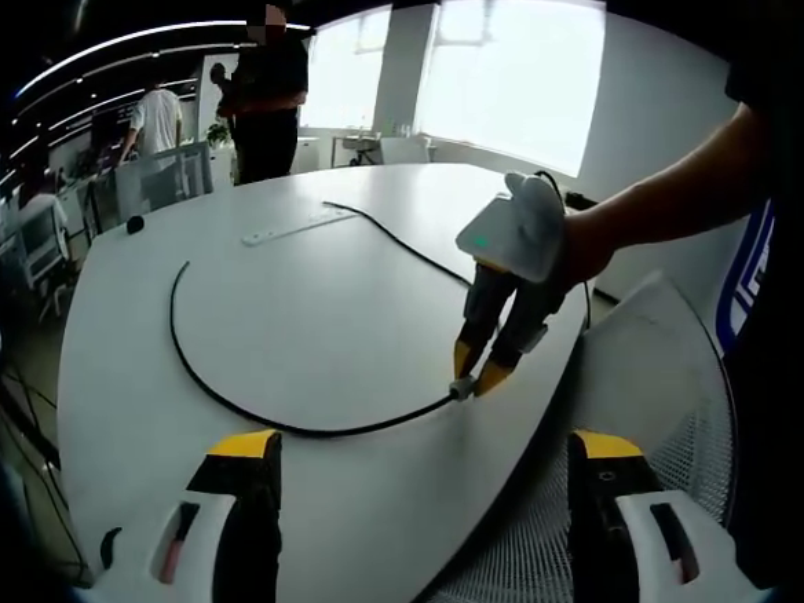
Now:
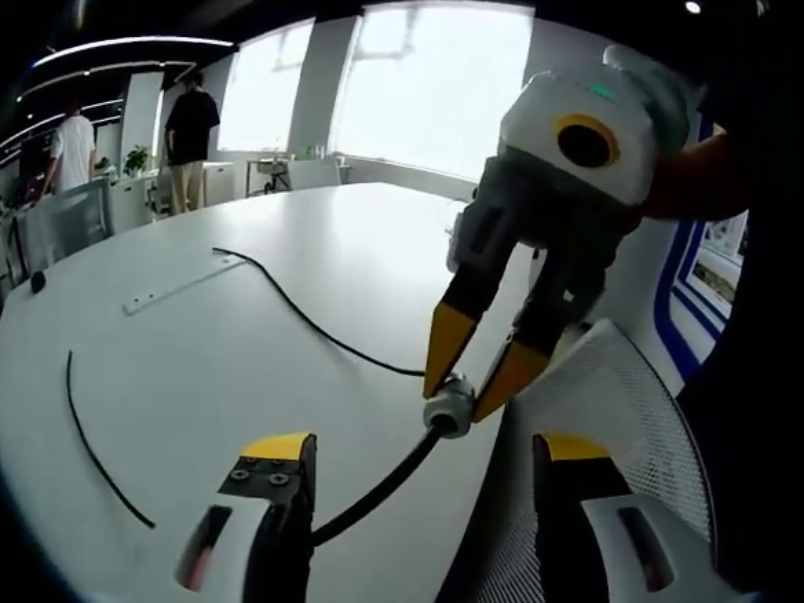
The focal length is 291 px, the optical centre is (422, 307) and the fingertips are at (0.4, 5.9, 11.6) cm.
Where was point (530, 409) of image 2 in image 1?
[598, 345]
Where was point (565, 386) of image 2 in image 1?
[626, 327]
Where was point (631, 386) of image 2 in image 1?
[681, 340]
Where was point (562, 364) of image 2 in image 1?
[624, 304]
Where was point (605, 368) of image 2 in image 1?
[660, 316]
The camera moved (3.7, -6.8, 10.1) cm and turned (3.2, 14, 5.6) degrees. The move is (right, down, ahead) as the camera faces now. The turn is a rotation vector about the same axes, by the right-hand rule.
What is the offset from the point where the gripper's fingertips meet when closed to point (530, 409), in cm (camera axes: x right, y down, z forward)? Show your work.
In image 1: (598, 345)
Lens distortion: too large to triangulate
Depth by eye ≈ 31.8 cm
Right of the camera ≈ 13.0 cm
Down from the camera ≈ 12.3 cm
Offset = (right, down, depth) − fingertips = (13.0, 12.3, 31.8) − (0.4, 5.9, 11.6) = (12.6, 6.4, 20.2) cm
If I closed now, would that point be between the fingertips? no
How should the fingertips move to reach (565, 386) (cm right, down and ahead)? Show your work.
In image 1: (626, 327)
Lens distortion: too large to triangulate
Depth by eye ≈ 28.6 cm
Right of the camera ≈ 15.7 cm
Down from the camera ≈ 8.7 cm
Offset = (right, down, depth) − fingertips = (15.7, 8.7, 28.6) − (0.4, 5.9, 11.6) = (15.3, 2.8, 17.0) cm
If I closed now, would that point be between the fingertips? no
